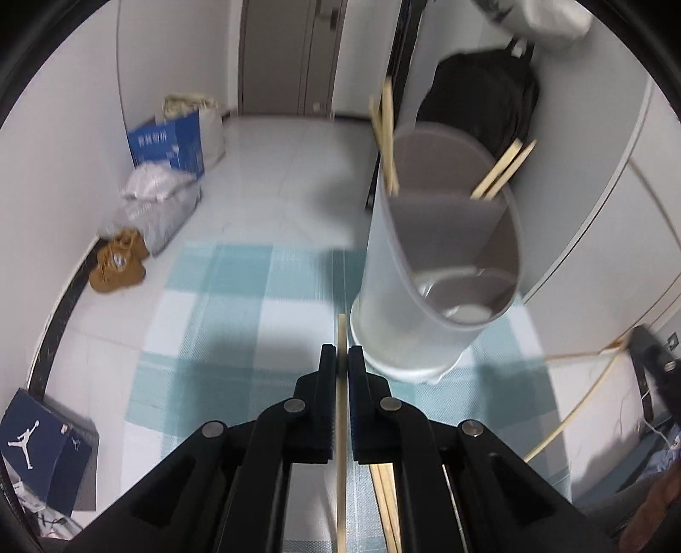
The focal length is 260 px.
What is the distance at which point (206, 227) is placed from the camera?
0.907 m

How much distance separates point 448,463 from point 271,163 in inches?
58.21

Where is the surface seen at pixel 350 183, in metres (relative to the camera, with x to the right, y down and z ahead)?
(0.056, -0.531, 1.221)

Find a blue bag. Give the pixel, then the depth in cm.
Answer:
(168, 145), 81.1 cm

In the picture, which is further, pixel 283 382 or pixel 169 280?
pixel 169 280

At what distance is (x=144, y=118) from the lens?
0.789 metres

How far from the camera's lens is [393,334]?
178 mm

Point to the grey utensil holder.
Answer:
(430, 272)

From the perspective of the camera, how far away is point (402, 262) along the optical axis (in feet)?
0.440

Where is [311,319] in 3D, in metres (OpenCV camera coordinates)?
(-0.027, 0.028, 0.254)

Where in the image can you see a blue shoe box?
[43,443]

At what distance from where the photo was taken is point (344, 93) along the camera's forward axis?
1756 mm

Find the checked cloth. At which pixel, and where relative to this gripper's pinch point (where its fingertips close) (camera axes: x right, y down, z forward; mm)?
(221, 298), offset (-121, -27, 122)

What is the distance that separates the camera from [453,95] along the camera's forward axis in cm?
30.8

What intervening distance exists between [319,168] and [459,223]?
128.7 centimetres

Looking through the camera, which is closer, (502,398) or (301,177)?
(502,398)

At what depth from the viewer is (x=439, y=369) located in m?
0.211

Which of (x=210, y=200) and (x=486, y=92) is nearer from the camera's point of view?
(x=486, y=92)

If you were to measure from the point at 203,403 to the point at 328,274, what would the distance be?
0.612 feet

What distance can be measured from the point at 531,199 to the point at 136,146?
138.2 centimetres

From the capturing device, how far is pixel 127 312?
63.7 centimetres
